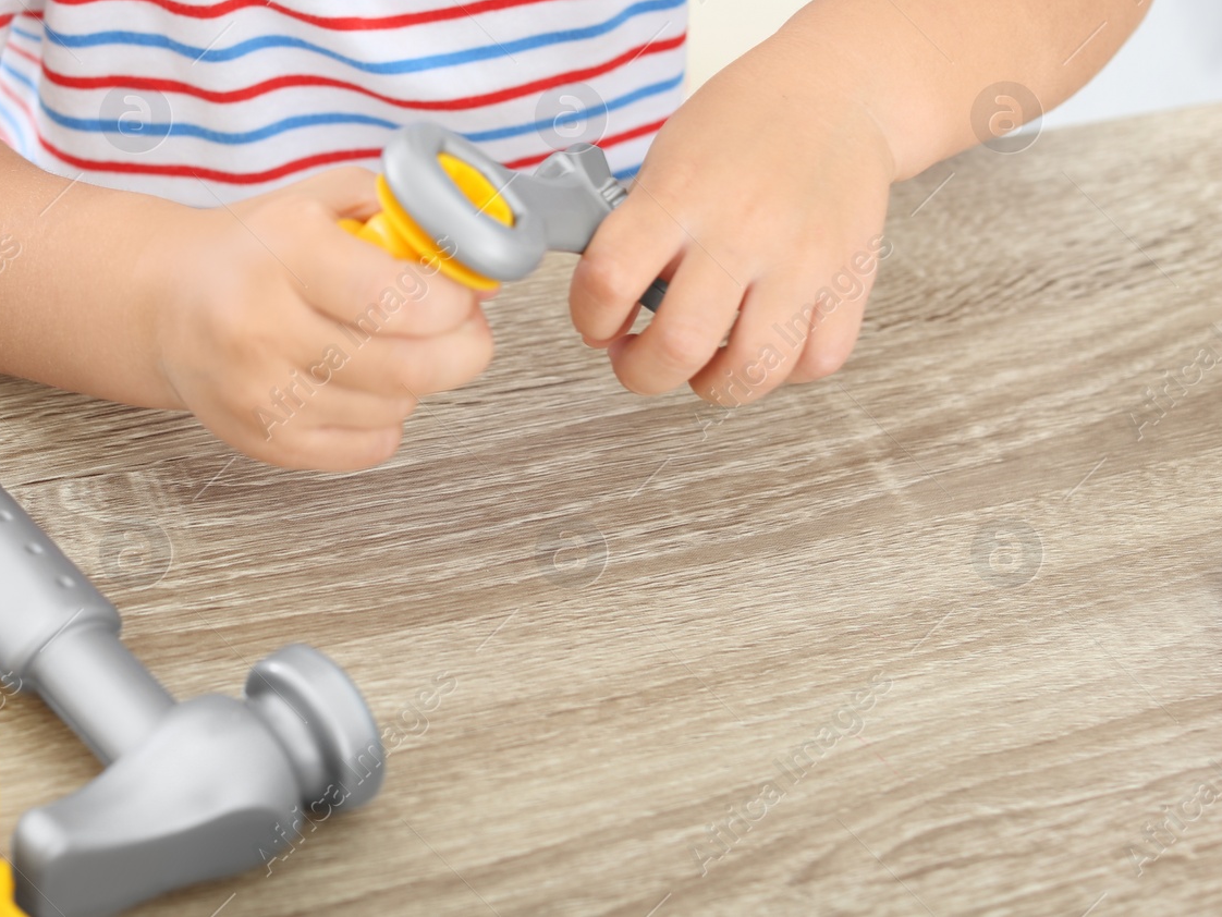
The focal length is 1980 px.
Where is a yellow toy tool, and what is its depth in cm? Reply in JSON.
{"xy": [489, 207], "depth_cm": 57.0}
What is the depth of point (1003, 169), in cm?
81.8
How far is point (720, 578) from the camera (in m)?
0.636
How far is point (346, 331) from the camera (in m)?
0.606
